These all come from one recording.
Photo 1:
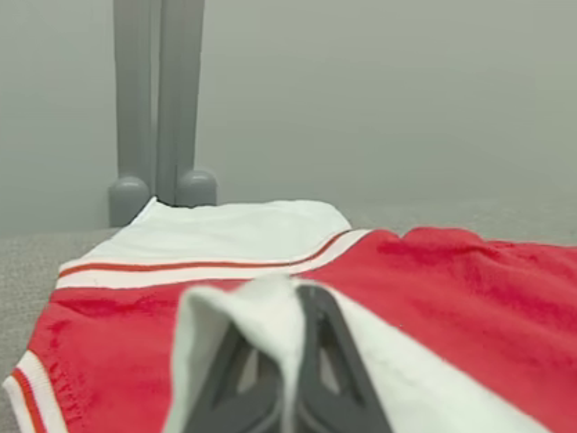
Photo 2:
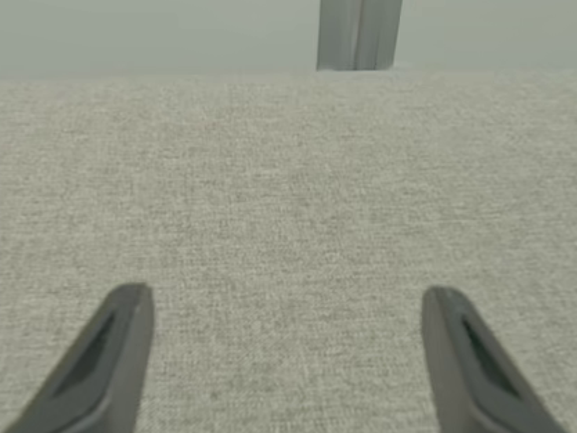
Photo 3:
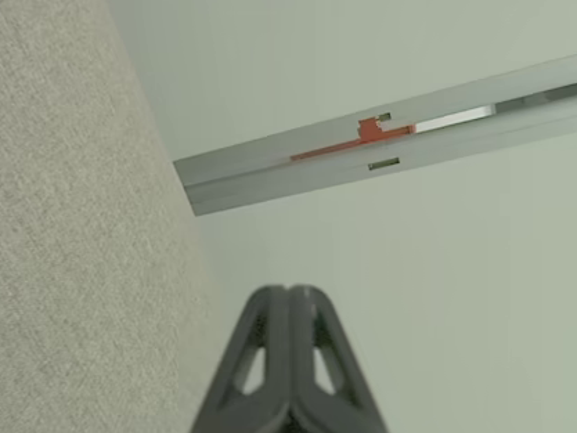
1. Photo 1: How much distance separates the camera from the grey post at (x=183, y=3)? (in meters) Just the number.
0.610
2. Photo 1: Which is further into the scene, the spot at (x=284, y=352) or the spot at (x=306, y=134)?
spot at (x=306, y=134)
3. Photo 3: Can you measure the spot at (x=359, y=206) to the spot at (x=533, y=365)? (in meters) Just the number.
0.336
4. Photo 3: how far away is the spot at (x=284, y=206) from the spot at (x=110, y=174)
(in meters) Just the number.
0.486
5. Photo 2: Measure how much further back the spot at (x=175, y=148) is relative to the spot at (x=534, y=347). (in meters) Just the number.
0.084
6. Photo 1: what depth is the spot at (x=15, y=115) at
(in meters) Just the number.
0.604
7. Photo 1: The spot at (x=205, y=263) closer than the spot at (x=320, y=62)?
yep
